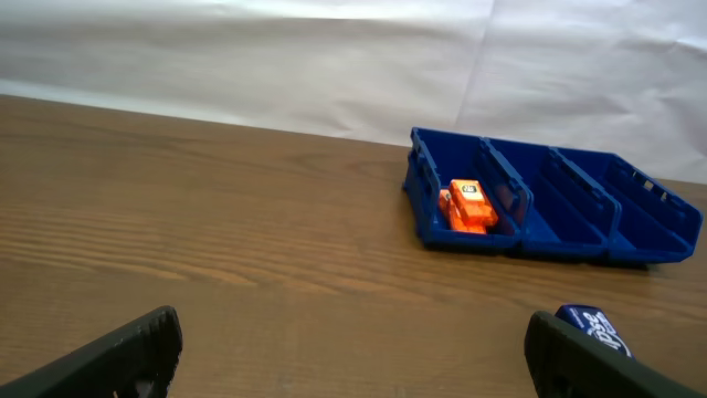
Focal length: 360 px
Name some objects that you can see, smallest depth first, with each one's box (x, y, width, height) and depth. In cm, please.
- dark blue box: [556, 304, 77, 54]; 30.2 cm
- orange toy: [449, 180, 49, 47]; 39.5 cm
- orange toy: [439, 189, 47, 45]; 40.4 cm
- blue plastic bin: [404, 128, 299, 135]; 44.1 cm

